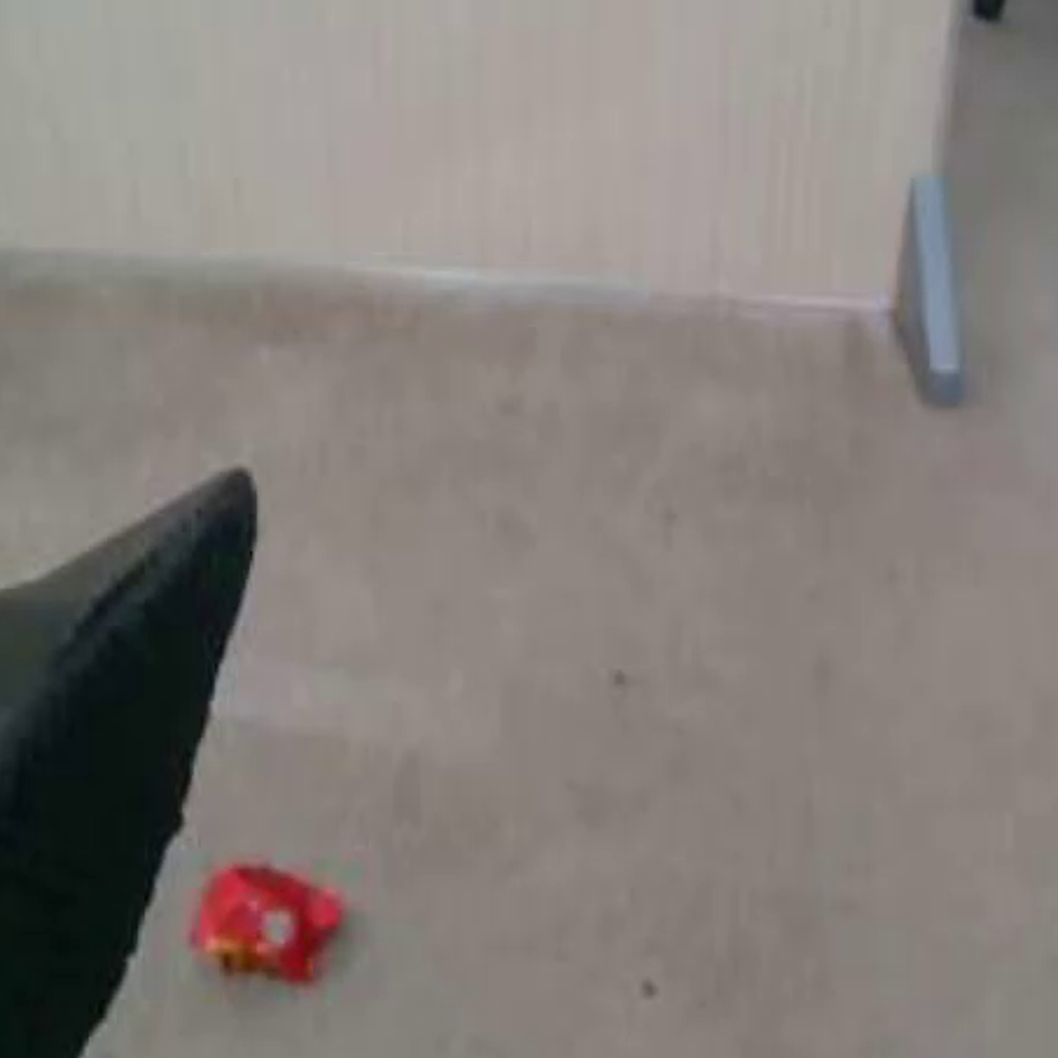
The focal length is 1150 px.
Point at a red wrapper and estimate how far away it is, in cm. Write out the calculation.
Pixel: (267, 919)
Endpoints: (199, 901), (329, 945)
Size in pixels = √((329 - 199)² + (945 - 901)²) = 137 px
Physical size ≈ 6.6 cm
Depth = focal length · physical size / size in pixels = 1150 · 6.6 / 137 = 55.4 cm
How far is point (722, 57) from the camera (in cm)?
101.1
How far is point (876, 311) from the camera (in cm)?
110.2
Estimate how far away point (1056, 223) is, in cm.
127.9
